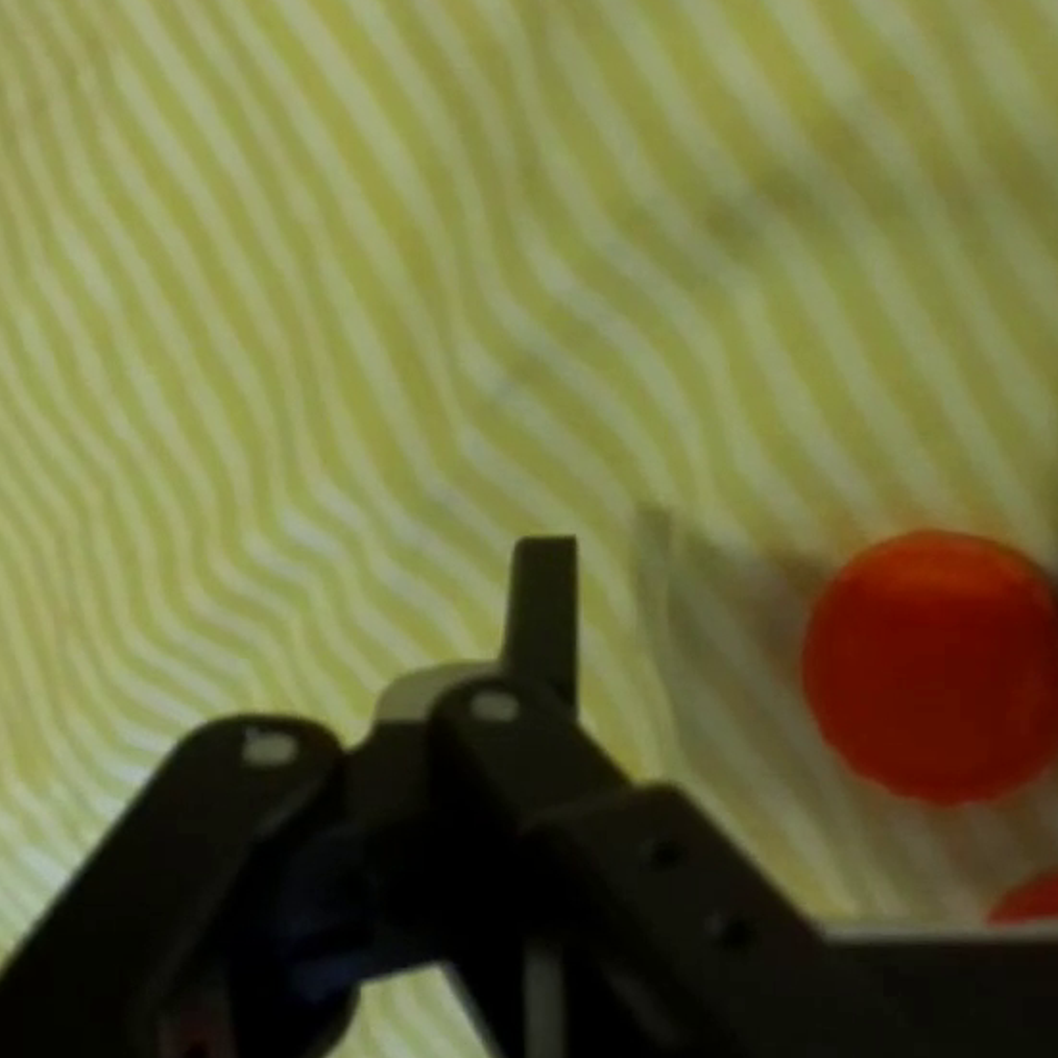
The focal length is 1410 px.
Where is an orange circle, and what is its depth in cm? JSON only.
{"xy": [937, 680], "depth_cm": 15.5}
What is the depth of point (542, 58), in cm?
17.3
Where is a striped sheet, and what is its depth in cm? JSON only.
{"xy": [724, 156], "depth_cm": 16.2}
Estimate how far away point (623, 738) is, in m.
0.184
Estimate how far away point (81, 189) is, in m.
0.219
